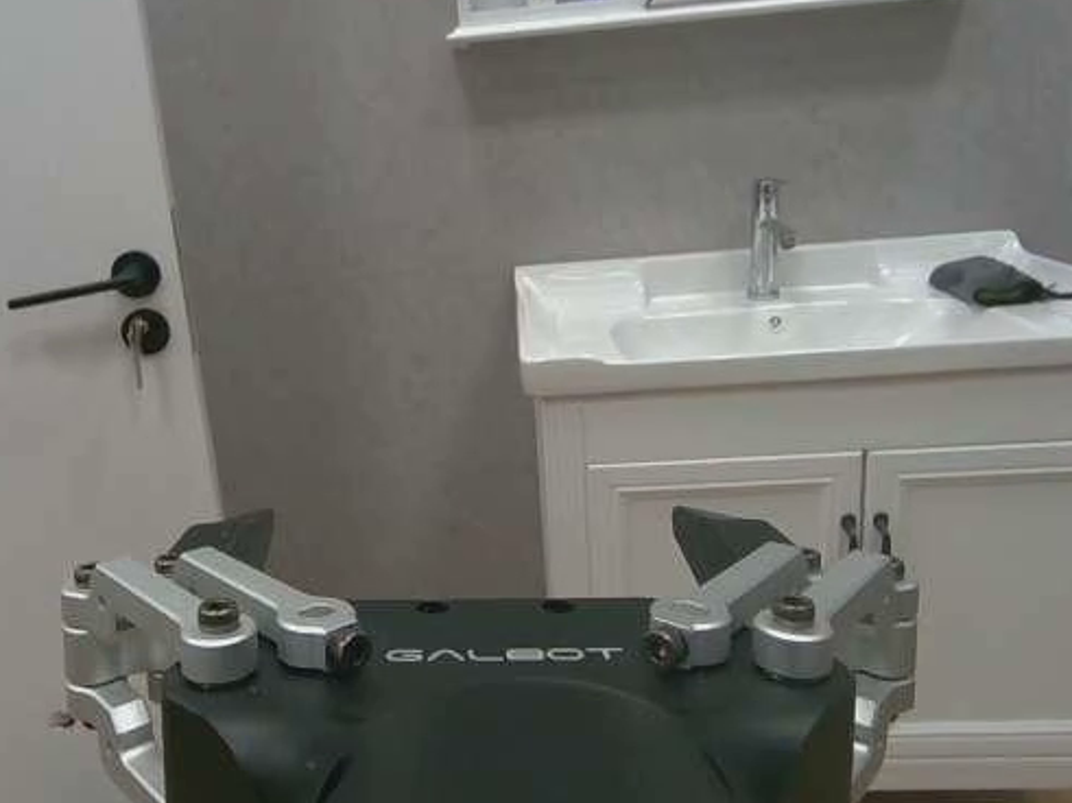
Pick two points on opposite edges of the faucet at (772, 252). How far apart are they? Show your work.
True size ≈ 18.2 cm
Opposite edges: (769, 299), (777, 179)
Size in the image = √((777 − 769)² + (299 − 179)²) = 120 px
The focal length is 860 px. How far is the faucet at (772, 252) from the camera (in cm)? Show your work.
Depth = focal length × true size / size in the image = 860 × 18.2 / 120 = 130.4 cm
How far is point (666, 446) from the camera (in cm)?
99.0
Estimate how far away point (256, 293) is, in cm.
143.8
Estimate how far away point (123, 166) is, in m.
0.875
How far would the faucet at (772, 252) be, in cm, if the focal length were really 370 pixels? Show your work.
Depth = focal length × true size / size in the image = 370 × 18.2 / 120 = 56.1 cm
